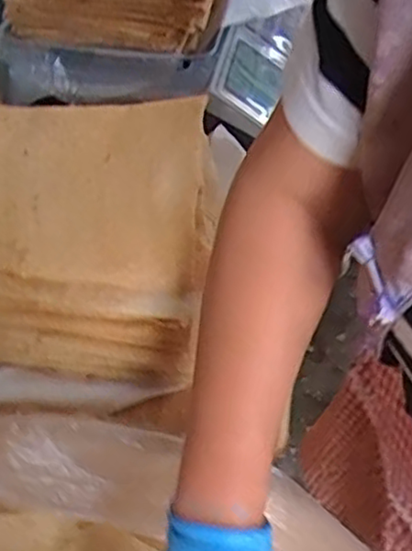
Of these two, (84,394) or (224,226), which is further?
(84,394)

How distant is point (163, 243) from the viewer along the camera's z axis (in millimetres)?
506

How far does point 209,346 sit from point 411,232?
15.0cm

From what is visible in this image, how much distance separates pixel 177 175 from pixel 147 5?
0.806ft

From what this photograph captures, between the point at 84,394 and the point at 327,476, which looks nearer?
the point at 84,394

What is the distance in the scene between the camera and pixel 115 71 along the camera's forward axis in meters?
0.71

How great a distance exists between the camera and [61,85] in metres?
0.73

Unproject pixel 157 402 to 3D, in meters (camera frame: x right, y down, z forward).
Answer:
(-0.042, 0.109, 0.555)

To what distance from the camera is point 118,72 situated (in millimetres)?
705

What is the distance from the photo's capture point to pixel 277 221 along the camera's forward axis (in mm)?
391

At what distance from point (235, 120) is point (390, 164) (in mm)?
433

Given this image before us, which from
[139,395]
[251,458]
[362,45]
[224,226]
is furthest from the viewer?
[139,395]

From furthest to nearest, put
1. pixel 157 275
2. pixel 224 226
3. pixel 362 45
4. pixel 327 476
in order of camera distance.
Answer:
pixel 327 476, pixel 157 275, pixel 224 226, pixel 362 45

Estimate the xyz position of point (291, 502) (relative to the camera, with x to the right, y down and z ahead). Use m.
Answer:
(0.060, 0.160, 0.455)

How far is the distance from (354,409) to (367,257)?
0.41m

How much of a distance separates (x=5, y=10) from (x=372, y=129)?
0.52 metres

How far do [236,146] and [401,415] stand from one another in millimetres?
373

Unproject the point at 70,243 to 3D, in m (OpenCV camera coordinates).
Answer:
(-0.105, -0.024, 0.507)

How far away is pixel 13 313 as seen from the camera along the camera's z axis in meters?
0.51

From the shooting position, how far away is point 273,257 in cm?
39.2

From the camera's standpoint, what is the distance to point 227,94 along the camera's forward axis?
2.480ft

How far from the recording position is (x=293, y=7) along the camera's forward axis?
0.90 meters

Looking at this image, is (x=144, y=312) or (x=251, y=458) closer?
(x=251, y=458)
